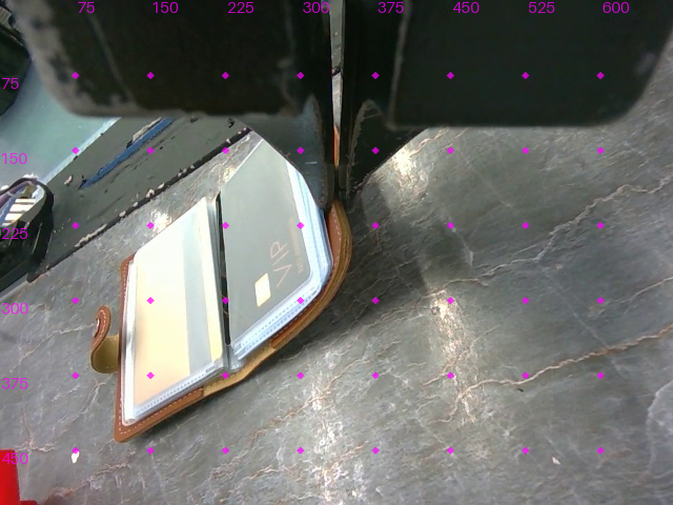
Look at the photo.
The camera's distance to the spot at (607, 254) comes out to 109 millimeters.
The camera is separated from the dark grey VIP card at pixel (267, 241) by 161 millimeters.
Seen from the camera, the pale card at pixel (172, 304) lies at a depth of 192 millimeters.
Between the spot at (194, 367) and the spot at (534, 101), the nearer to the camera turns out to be the spot at (534, 101).
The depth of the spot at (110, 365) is 208 millimeters.
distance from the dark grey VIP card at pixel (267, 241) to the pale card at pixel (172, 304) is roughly 65 millimeters
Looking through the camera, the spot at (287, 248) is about 150 millimeters away.
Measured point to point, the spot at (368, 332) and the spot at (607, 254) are 74 millimeters apart.
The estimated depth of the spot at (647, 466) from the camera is 90 millimeters.
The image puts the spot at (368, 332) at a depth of 142 millimeters.
